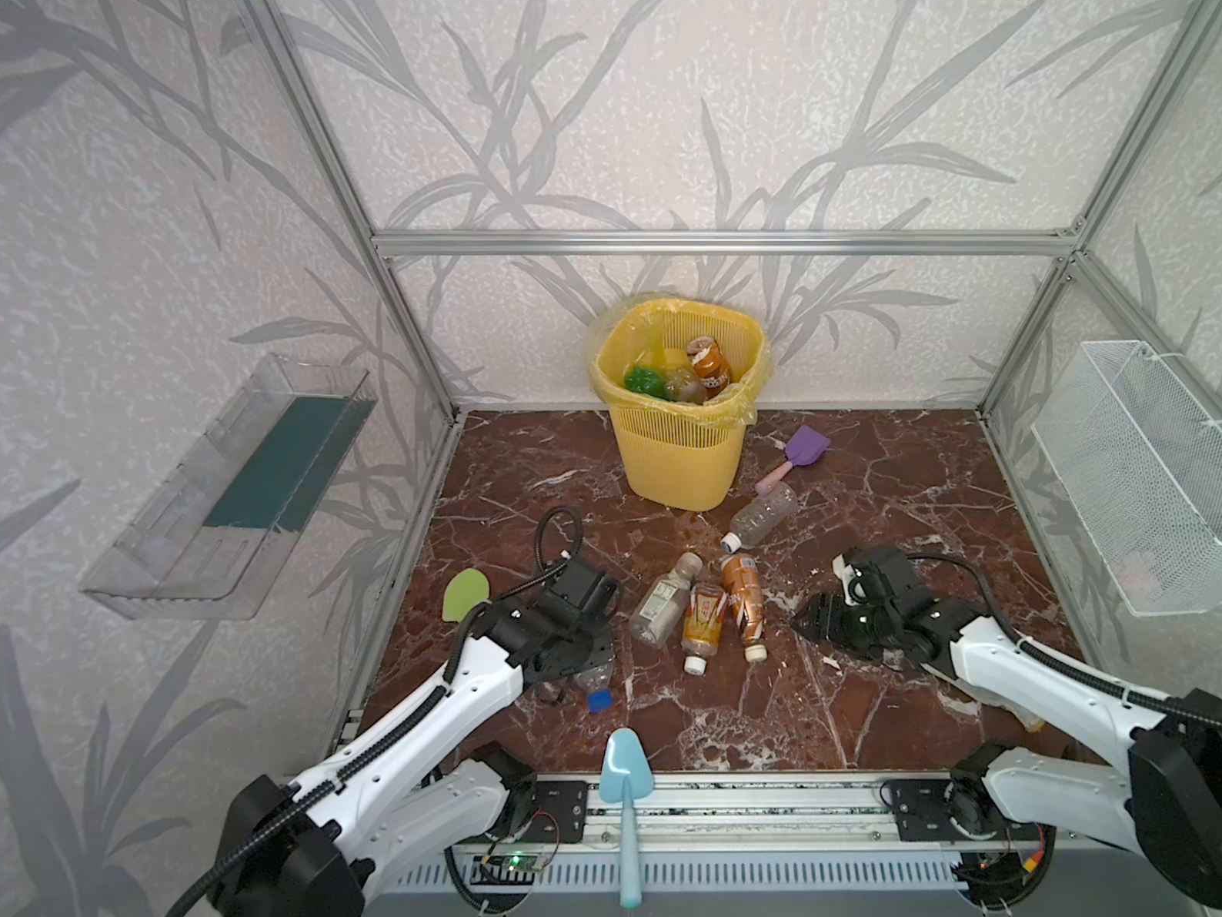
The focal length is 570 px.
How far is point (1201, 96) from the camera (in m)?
0.759
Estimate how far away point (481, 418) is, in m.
1.230
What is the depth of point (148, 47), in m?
0.596
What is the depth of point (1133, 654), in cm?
88.2
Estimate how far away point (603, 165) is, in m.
0.894
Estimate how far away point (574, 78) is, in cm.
80.5
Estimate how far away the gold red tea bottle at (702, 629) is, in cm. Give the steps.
Real size: about 14.5 cm
Opposite edges: (694, 677), (709, 581)
Size in pixels = sqrt((709 - 694)^2 + (677 - 581)^2) = 97 px
Distance = focal length * real size / size in pixels = 570 * 14.5 / 97 = 85.2 cm
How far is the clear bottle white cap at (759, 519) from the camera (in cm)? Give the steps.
Real size: about 16.7 cm
Opposite edges: (720, 540), (798, 498)
Size in pixels = sqrt((798 - 720)^2 + (540 - 498)^2) = 89 px
Distance = focal length * real size / size in pixels = 570 * 16.7 / 89 = 107.0 cm
